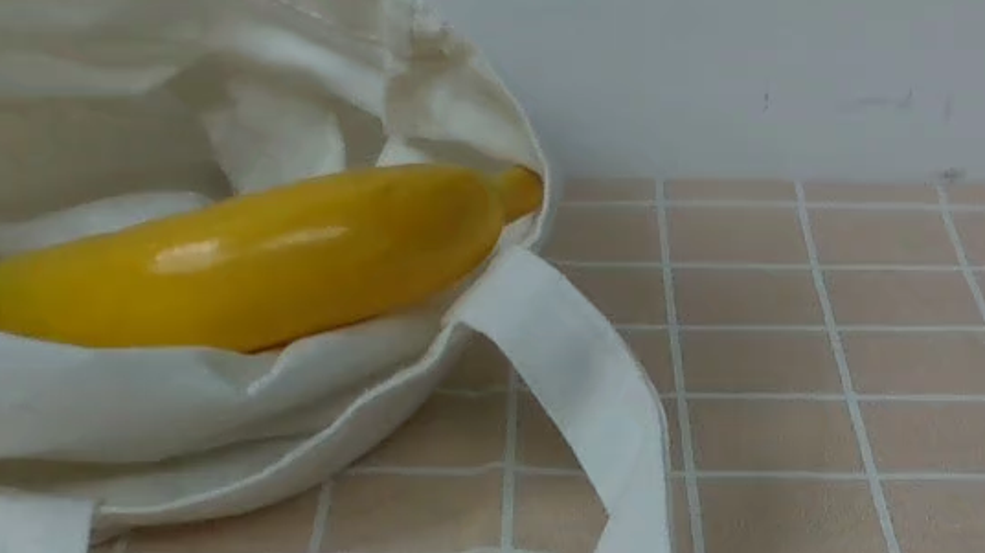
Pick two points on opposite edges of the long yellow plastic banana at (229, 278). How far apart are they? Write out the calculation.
Real size ≈ 3.8 cm
Edge pixels: (213, 205), (247, 353)
Apparent size = √((247 − 213)² + (353 − 205)²) = 152 px
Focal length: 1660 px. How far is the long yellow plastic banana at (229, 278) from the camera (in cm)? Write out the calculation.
Depth = focal length × real size ÷ apparent size = 1660 × 3.8 ÷ 152 = 41.5 cm
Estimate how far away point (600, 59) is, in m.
0.561
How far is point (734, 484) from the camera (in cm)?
44.5
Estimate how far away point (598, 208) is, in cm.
57.7
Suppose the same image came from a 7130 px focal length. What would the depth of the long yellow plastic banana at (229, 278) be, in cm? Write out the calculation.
Depth = focal length × real size ÷ apparent size = 7130 × 3.8 ÷ 152 = 178.2 cm
